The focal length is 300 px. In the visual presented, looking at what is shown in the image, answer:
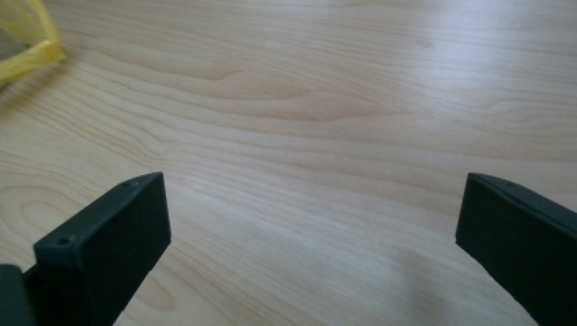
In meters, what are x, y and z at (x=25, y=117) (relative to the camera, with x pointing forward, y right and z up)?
(0.195, -0.174, 0.030)

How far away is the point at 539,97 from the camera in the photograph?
15.5cm

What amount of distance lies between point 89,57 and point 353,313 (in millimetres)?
251

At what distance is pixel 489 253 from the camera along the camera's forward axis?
77 millimetres

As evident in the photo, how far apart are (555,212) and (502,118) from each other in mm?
105

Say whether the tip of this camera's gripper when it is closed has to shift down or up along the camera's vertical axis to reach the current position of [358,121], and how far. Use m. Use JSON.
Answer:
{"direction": "up", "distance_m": 0.029}

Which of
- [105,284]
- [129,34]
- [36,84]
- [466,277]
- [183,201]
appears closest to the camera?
[105,284]

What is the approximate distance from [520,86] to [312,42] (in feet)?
0.410

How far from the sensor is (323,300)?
0.114m

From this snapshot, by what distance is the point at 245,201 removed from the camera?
14.2 cm

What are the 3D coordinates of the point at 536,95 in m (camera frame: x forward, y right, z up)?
(0.156, 0.132, 0.036)

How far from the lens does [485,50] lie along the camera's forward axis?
17.9 cm

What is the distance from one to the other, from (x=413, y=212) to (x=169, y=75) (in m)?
0.174

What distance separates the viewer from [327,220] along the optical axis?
13.2cm

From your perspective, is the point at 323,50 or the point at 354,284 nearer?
the point at 354,284

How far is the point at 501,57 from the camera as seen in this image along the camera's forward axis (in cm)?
17.4

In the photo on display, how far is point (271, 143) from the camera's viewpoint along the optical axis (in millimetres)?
159

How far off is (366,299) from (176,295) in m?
0.077

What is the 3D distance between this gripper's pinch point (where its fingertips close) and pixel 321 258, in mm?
36

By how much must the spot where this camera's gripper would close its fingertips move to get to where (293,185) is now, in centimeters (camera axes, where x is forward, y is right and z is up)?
(3.1, -0.6, -0.4)

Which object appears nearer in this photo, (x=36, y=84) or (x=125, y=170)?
(x=125, y=170)

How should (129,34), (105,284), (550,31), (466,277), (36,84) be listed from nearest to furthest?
(105,284) → (466,277) → (550,31) → (36,84) → (129,34)

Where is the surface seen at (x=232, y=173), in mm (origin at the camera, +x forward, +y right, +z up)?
(151, -28, -5)

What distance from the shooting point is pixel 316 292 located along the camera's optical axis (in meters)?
0.116

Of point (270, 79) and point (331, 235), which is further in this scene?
point (270, 79)

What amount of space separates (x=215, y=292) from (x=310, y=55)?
152 millimetres

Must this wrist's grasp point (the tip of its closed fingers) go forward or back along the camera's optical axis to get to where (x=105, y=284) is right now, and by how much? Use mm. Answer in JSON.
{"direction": "back", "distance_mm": 51}
